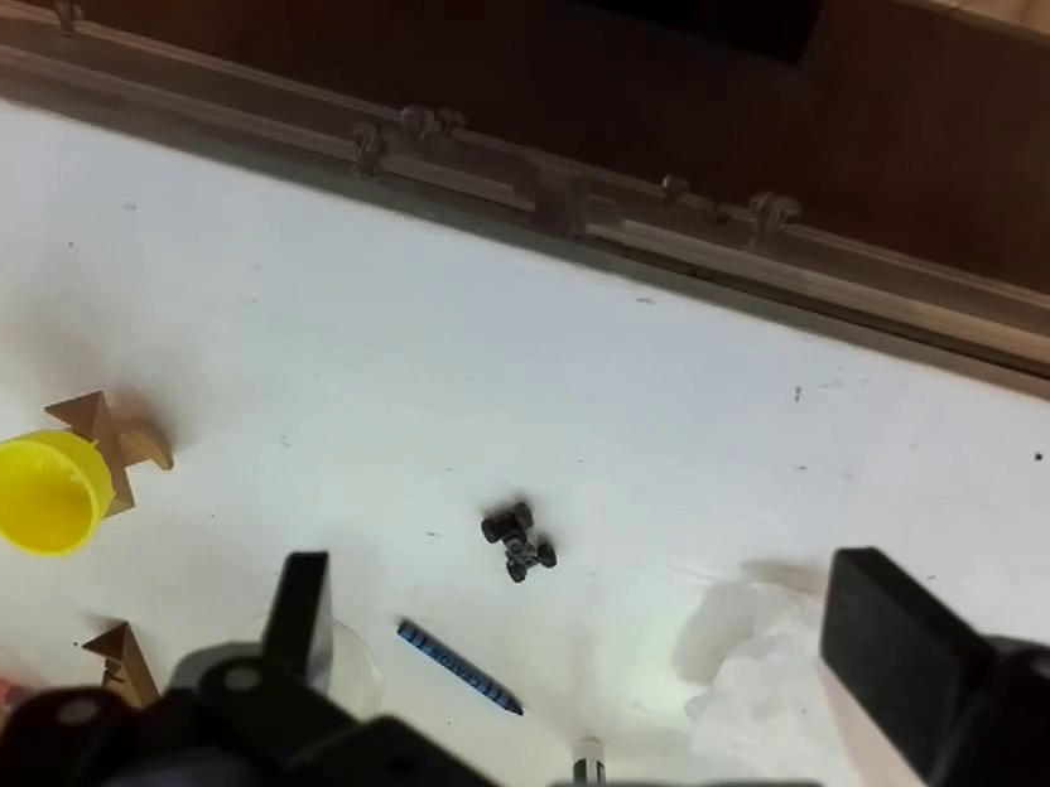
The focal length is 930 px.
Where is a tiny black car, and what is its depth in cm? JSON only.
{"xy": [518, 541], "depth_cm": 46.8}
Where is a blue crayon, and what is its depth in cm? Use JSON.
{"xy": [462, 665], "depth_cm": 51.1}
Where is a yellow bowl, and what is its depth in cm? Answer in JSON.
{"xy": [43, 493], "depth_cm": 44.8}
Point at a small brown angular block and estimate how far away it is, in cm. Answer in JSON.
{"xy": [107, 442], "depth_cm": 45.9}
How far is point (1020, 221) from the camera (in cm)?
114.9
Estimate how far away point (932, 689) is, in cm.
12.9
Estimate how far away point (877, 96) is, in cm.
112.1
